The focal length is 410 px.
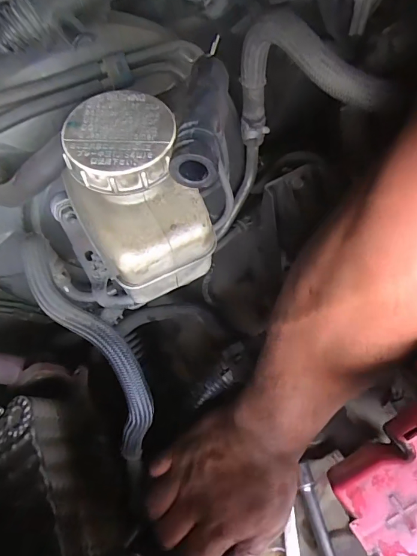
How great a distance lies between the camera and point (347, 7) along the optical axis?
33.3 cm

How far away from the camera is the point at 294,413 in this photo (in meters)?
0.283

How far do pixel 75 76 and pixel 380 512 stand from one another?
28.7cm

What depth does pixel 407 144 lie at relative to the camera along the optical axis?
0.584 ft

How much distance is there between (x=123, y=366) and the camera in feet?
0.823

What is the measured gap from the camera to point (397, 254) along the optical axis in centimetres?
18.1

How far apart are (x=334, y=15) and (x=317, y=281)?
11.00 inches

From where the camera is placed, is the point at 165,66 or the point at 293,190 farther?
the point at 293,190

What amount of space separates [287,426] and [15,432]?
0.285m

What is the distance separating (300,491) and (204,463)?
0.099 m

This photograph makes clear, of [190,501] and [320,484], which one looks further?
[320,484]

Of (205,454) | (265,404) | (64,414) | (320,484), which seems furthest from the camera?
(64,414)

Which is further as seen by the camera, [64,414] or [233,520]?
[64,414]

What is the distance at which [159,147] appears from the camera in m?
0.188

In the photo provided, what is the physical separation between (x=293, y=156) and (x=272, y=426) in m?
0.223

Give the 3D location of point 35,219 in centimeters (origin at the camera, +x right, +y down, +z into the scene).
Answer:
(-13.3, -4.5, 31.3)

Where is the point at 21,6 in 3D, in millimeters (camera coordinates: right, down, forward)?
(-94, -136, 204)

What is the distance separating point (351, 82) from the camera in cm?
22.3

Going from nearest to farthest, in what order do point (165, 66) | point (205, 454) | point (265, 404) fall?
point (165, 66)
point (265, 404)
point (205, 454)

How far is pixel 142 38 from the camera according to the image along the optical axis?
0.924 feet

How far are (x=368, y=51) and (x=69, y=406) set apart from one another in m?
0.426

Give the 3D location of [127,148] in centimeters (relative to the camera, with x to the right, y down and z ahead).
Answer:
(-3.7, -5.9, 18.7)

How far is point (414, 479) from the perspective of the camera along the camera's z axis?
0.597 ft
